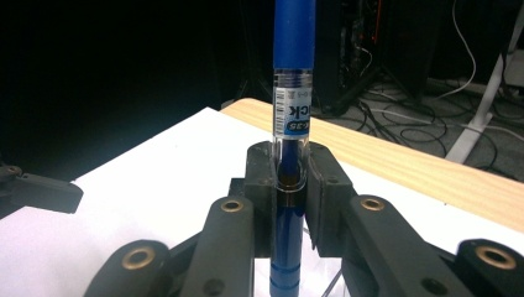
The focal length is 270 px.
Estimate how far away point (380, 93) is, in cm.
172.0
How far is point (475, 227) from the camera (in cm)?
24.0
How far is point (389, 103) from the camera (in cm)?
160.5
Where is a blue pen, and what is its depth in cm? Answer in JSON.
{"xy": [293, 50], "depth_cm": 8.0}
